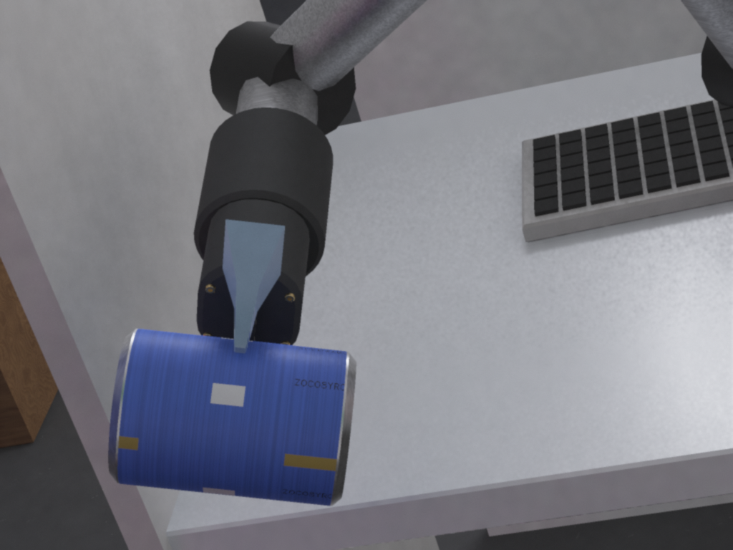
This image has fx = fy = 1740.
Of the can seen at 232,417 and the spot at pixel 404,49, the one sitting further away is the spot at pixel 404,49.
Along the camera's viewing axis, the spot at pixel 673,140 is 119.8 cm out.
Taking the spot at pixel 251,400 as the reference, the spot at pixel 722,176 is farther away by 34.3 cm.
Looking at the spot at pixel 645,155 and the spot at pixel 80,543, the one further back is the spot at pixel 80,543.
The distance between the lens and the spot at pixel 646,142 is 120.6 cm.
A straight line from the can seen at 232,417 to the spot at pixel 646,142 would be 50.9 cm long.
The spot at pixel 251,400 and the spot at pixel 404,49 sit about 94.0 cm from each other.
